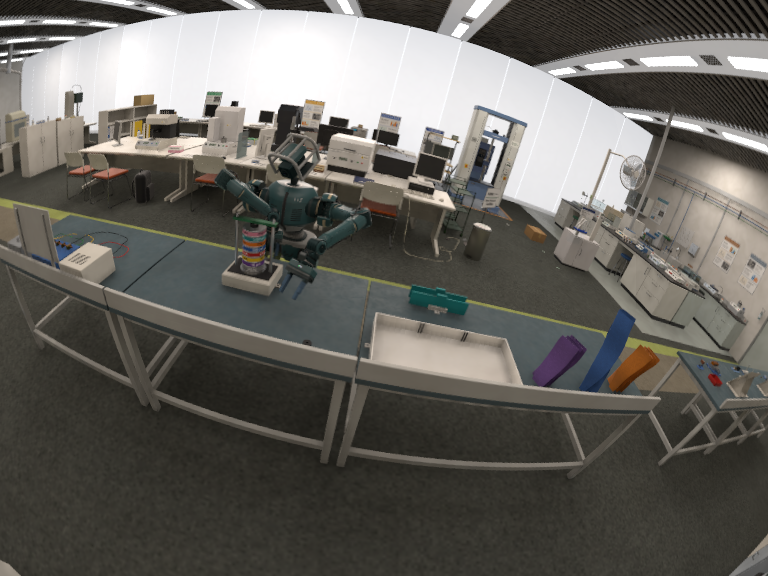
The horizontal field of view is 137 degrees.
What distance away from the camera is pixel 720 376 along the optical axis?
171.9cm

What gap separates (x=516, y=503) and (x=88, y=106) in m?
16.362

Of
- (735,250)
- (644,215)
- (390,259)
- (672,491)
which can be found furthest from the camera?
(644,215)

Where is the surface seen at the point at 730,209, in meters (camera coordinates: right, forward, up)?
(8.876, 4.569, 2.011)

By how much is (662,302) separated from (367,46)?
30.511 feet

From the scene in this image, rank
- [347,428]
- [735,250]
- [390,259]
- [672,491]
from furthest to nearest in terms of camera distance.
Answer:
[735,250]
[390,259]
[672,491]
[347,428]

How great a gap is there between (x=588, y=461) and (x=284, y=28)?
35.770 ft

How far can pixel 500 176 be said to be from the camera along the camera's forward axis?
671.9 centimetres

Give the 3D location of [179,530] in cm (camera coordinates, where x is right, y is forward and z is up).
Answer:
(-93.2, 95.5, -110.5)

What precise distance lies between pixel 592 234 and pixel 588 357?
449.2 centimetres

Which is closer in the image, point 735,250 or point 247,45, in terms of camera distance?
point 735,250

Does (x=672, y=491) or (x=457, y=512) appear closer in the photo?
(x=457, y=512)

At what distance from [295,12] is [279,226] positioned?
9213 mm

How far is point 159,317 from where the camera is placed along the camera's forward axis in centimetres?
102.2

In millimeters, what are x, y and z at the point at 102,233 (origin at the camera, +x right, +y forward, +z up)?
(-1757, 1443, 340)

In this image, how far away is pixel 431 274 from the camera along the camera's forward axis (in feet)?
11.941

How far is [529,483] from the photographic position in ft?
5.225

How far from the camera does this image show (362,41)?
7.093 m

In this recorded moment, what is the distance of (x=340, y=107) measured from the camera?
8.147 metres

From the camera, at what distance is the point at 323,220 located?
1590 millimetres

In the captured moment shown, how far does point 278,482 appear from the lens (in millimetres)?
1345

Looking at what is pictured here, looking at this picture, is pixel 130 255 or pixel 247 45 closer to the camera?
pixel 130 255

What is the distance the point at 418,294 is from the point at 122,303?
134.9cm
